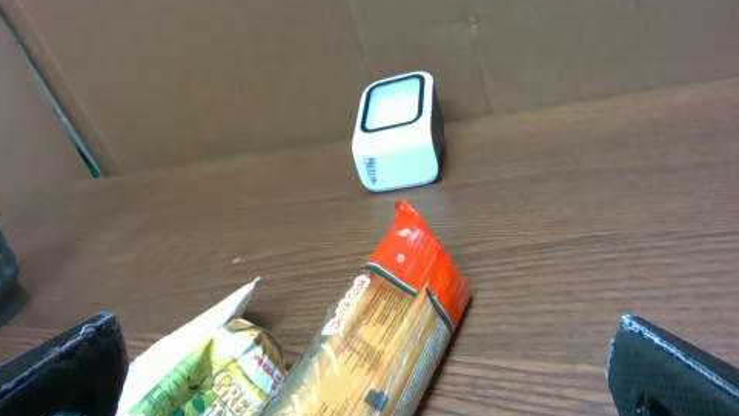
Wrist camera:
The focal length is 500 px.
Q1. Operator check: the green packet at [208, 393] left or right of TCP?
A1. left

Q2. What's the approach-axis offset to the green packet at [208, 393] from the fingertips? Roughly is fine.
A2. approximately 6 inches

Q3. need the TCP aimed at the green packet at [208, 393], camera frame up or down?
A3. down

